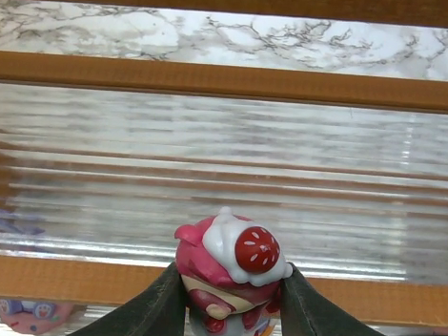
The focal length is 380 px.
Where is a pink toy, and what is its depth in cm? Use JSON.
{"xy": [35, 318], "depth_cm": 28.3}
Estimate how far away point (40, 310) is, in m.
0.28
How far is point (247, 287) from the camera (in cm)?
11.8
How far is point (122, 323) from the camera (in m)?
0.09
